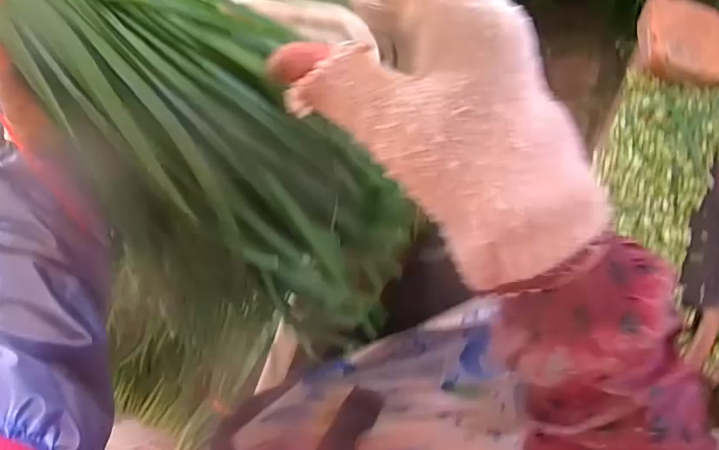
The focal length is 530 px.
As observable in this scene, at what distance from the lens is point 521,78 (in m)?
0.177

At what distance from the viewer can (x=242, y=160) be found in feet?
1.089

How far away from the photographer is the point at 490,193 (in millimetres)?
183

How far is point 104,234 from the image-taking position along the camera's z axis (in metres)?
0.335

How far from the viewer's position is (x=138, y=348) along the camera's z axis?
0.718 m

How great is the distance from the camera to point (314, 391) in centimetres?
41.8

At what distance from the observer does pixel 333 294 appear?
38.8 centimetres

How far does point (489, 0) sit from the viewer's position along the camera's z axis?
17.3cm

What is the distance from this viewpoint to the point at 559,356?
19.7cm
